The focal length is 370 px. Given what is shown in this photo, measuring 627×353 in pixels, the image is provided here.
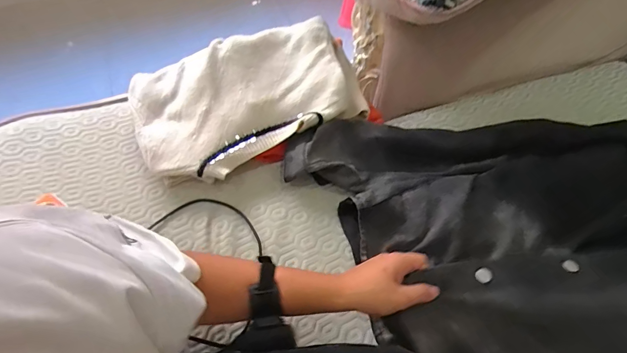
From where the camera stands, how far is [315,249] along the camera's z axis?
23.57 inches

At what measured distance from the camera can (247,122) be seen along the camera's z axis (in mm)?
648

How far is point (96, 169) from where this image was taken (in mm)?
657

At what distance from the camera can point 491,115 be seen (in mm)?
768

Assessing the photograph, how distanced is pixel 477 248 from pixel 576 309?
0.138 m

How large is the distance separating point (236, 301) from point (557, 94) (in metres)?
0.782

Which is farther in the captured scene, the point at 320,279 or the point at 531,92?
the point at 531,92

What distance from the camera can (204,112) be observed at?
2.140 ft

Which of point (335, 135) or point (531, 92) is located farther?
point (531, 92)

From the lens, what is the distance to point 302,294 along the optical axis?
44.3 centimetres

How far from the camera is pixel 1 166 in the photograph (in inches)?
24.88

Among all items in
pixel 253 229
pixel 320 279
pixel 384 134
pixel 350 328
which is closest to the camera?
pixel 320 279

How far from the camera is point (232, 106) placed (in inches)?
25.76

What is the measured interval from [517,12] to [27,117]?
100.1cm

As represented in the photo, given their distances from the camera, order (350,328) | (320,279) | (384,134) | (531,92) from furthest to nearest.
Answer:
(531,92) → (384,134) → (350,328) → (320,279)

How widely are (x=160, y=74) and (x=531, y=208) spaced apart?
0.702 meters

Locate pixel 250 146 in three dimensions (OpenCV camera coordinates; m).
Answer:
(-0.111, -0.052, 0.639)

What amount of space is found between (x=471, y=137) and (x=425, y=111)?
13.4 cm

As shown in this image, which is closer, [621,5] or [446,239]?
[446,239]

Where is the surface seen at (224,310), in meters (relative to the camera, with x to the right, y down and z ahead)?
(-0.105, 0.158, 0.432)

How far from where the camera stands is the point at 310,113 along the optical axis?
63.9cm

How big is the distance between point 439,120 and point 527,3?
30.2 cm

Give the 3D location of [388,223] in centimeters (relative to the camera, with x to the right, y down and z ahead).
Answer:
(12.0, 7.5, 59.6)
